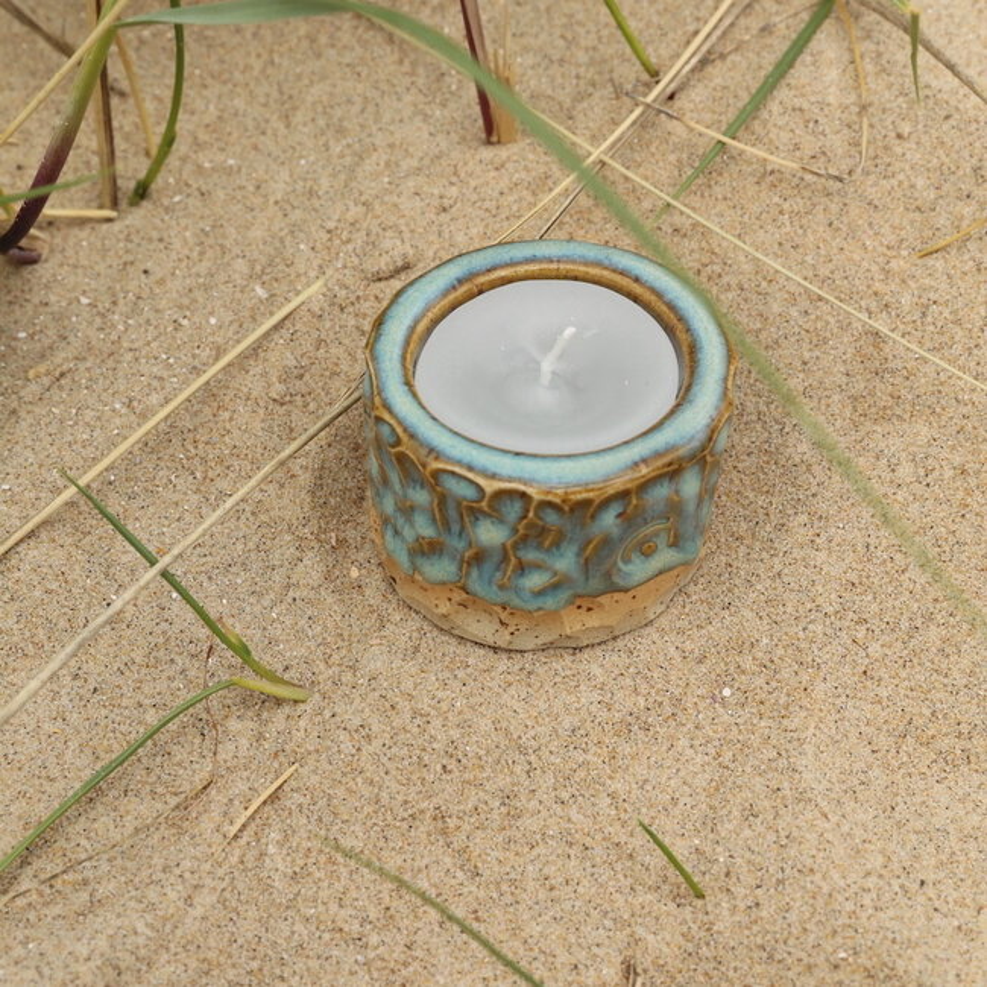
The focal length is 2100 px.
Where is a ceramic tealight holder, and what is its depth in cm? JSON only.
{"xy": [550, 497], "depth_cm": 29.2}
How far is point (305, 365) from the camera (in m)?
0.357
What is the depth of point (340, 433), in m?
0.349
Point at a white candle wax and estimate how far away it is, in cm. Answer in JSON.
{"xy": [548, 368], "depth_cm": 31.3}
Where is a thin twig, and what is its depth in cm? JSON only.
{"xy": [744, 146], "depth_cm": 36.4}
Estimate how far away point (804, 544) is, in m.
0.335
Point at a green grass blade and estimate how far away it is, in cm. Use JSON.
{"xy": [184, 591], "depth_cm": 28.9}
